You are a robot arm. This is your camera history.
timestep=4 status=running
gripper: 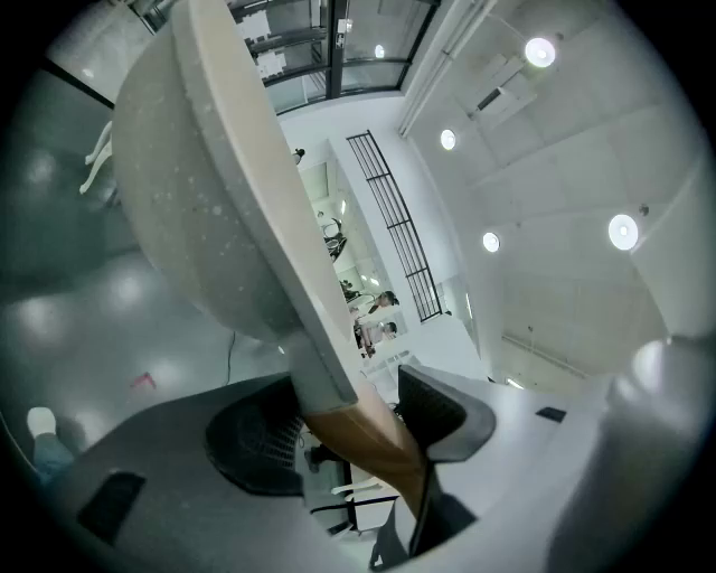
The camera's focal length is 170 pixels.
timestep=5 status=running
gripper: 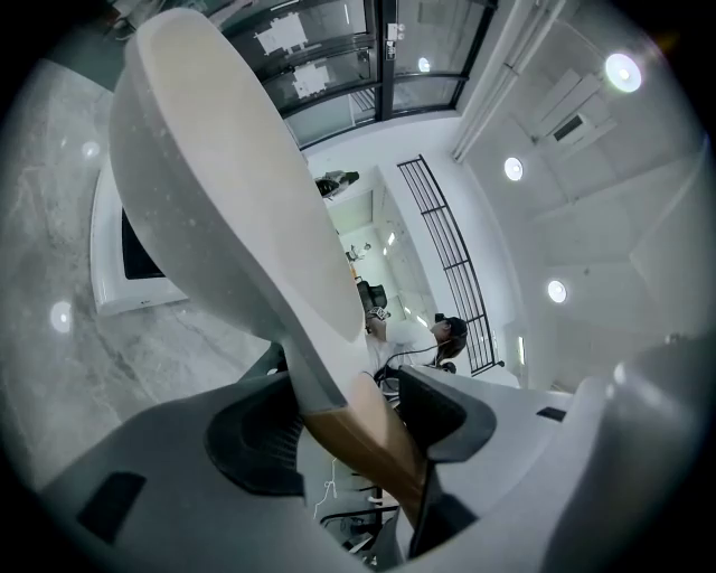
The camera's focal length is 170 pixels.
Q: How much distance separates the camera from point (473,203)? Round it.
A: Around 11 ft
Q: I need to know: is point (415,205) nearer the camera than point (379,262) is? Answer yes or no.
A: Yes
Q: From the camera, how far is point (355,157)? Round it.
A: Around 10 ft
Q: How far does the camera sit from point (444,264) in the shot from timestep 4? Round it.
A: Around 15 ft
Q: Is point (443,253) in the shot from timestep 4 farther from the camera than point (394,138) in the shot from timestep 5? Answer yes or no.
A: Yes
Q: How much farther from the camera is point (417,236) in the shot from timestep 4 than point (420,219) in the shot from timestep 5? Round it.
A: 2 ft
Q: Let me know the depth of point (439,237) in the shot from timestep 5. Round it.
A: Around 12 ft
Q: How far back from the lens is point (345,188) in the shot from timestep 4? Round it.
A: Around 14 ft
